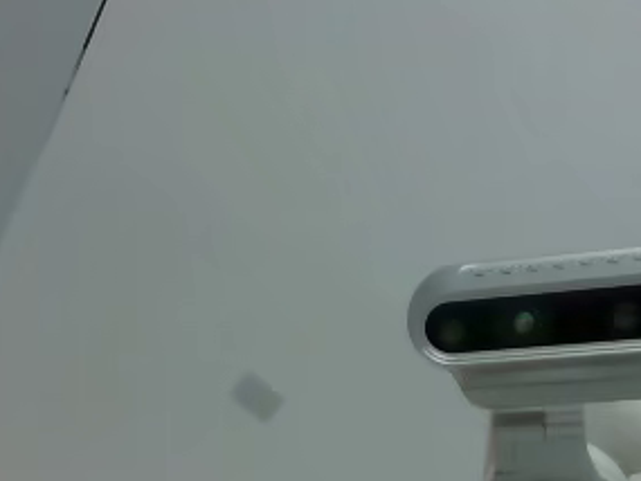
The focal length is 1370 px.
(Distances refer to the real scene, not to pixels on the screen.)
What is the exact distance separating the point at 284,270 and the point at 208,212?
63mm

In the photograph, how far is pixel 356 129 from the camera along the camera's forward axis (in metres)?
0.886

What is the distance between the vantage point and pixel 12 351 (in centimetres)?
88.4

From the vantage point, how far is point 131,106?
894 mm

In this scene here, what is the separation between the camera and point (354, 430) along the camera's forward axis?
0.867 metres

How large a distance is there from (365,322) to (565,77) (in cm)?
19.4

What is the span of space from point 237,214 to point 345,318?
9.6 centimetres

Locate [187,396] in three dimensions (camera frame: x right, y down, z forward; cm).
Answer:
(-8.5, 10.1, 87.6)

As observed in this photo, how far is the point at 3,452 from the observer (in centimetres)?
87.8

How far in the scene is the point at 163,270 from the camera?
2.903 feet

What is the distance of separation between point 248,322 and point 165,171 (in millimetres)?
113

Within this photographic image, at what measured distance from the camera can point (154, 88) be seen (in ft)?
2.935

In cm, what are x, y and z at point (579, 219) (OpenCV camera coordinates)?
(15.8, -1.2, 87.2)

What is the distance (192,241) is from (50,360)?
122 millimetres

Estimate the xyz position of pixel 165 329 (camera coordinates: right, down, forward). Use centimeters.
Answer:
(-10.0, 5.7, 88.1)

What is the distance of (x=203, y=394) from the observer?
2.872 ft

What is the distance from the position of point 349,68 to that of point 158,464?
282mm

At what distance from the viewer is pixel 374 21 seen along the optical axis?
889 mm
